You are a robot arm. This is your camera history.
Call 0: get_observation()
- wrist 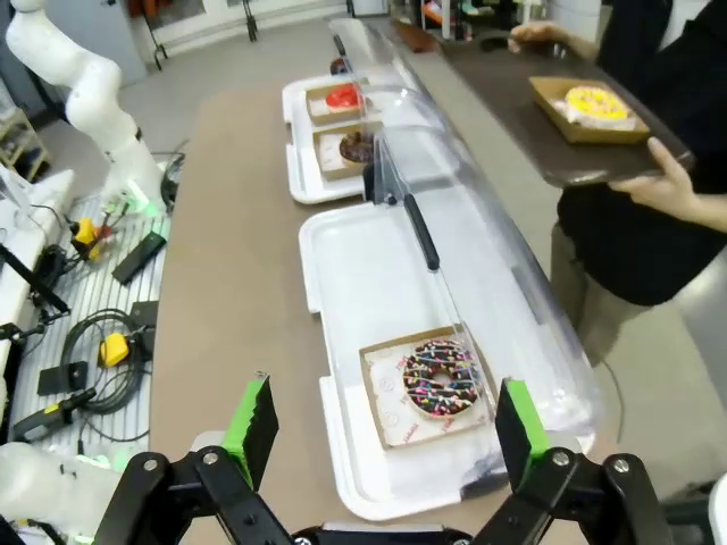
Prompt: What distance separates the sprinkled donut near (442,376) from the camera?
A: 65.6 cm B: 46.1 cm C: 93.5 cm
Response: B: 46.1 cm

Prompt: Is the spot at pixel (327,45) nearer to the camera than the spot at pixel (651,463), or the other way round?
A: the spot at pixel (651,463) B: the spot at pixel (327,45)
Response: A: the spot at pixel (651,463)

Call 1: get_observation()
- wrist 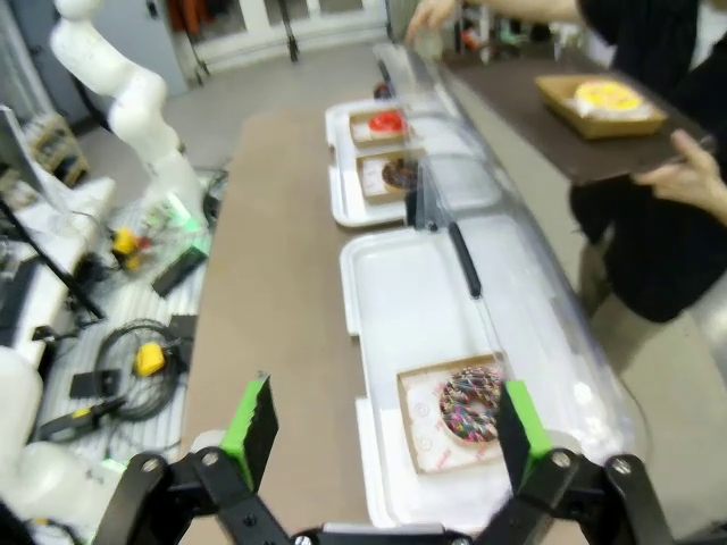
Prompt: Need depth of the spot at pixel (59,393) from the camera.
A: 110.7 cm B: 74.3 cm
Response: B: 74.3 cm

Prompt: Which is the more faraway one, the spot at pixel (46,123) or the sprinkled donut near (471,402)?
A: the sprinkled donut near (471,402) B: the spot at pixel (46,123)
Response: B: the spot at pixel (46,123)

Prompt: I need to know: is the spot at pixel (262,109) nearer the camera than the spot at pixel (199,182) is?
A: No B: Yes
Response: A: No

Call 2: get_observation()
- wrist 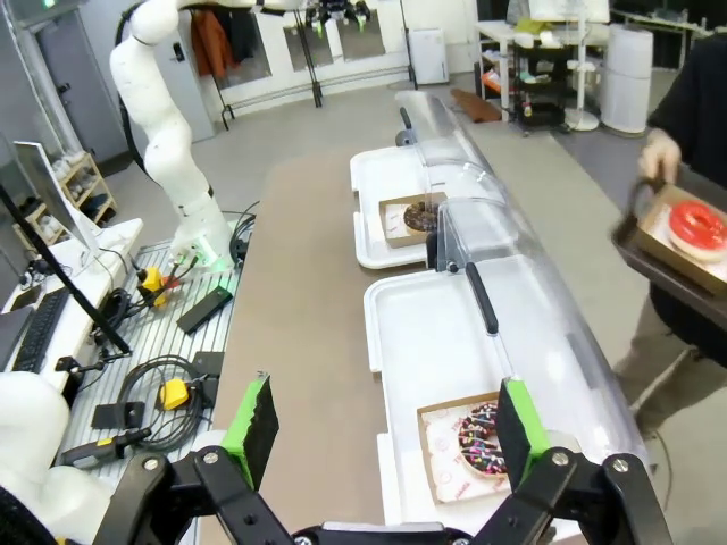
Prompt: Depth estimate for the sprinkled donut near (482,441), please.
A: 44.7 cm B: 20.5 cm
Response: A: 44.7 cm

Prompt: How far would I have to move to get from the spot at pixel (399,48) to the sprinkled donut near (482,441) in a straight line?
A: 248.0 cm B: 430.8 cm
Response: B: 430.8 cm

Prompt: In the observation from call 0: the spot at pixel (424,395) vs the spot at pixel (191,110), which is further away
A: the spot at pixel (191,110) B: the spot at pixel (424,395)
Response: A: the spot at pixel (191,110)

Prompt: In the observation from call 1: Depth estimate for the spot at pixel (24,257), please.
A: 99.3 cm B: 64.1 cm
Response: A: 99.3 cm

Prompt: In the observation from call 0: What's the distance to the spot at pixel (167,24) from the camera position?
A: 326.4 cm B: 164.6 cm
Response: A: 326.4 cm

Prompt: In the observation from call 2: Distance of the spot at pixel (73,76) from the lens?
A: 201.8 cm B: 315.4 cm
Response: B: 315.4 cm

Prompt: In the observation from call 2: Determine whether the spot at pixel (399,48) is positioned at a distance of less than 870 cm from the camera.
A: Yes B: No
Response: A: Yes

